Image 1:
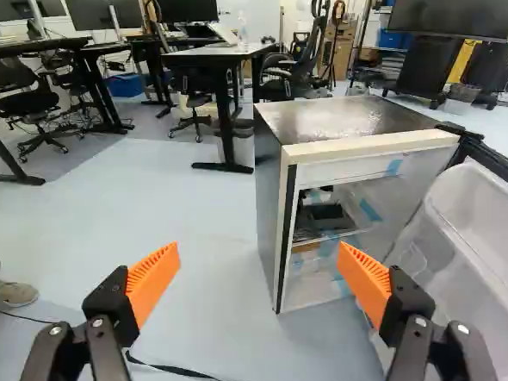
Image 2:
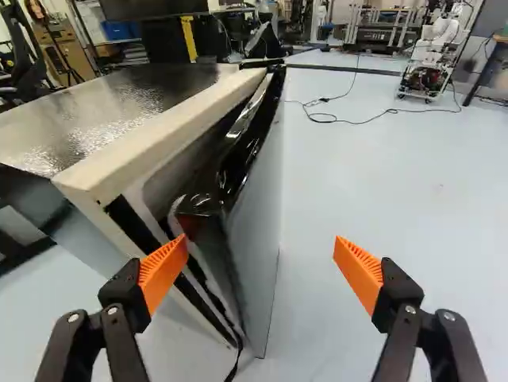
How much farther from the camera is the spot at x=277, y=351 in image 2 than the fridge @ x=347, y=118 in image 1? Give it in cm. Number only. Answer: 11.5
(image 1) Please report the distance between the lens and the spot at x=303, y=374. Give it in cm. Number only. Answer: 71.7
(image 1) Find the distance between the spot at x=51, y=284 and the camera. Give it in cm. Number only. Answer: 104.0
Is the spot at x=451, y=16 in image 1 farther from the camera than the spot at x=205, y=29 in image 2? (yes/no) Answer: No
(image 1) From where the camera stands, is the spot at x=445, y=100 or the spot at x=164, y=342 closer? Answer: spot at x=164, y=342
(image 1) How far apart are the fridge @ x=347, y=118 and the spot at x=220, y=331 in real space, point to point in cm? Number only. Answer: 93.4
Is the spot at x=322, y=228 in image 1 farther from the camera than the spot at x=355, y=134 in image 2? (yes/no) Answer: No
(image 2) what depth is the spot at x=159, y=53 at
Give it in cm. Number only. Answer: 309.7
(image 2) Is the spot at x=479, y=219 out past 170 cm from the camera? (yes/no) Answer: No
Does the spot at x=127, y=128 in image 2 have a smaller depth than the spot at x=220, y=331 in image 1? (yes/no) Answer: Yes
